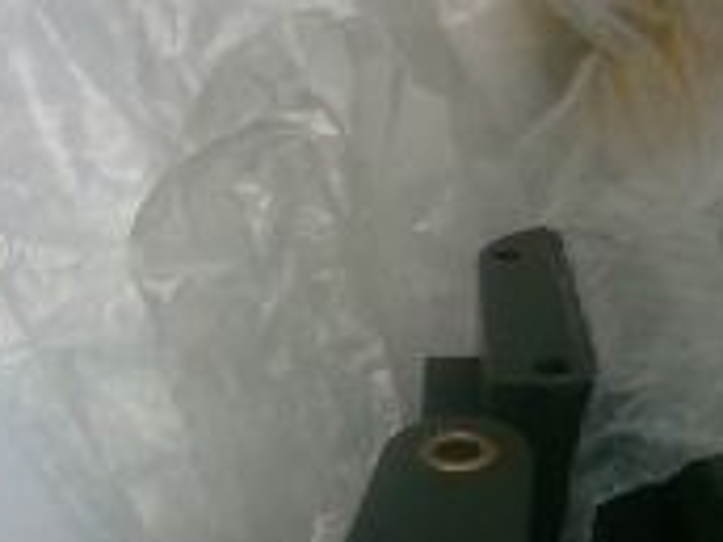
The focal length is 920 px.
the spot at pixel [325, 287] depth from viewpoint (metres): 0.133
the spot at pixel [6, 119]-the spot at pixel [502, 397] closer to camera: spot at pixel [502, 397]
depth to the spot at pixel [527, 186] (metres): 0.133
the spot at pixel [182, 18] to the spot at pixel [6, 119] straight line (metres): 0.034
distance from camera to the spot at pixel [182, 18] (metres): 0.168
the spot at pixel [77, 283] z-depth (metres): 0.142
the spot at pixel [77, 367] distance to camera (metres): 0.132
